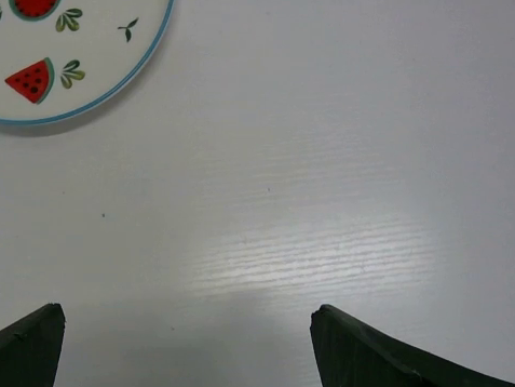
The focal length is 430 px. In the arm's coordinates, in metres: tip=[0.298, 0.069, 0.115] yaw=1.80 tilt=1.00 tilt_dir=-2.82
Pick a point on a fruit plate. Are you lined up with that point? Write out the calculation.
Fruit plate: at (12, 55)
Spot straight below the gripper: (215, 312)
Offset right in the picture ≈ -0.150 m
Offset up in the picture ≈ 0.190 m
Picture right, in the arm's axes = (cos(yaw), sin(yaw)) = (cos(1.80), sin(1.80)) = (-0.227, 0.974)
Picture up, in the arm's axes = (-sin(yaw), cos(yaw)) = (-0.974, -0.227)
Move = offset right · picture right + offset up · picture up = -0.150 · (-0.227, 0.974) + 0.190 · (-0.974, -0.227) = (-0.151, -0.189) m
Target = tip + move = (0.298, 0.069) + (-0.151, -0.189) = (0.147, -0.120) m
Distance to move = √((-0.151)² + (-0.189)²) = 0.242 m
Lined up (within 0.02 m)? 0.242 ≥ 0.02, so no
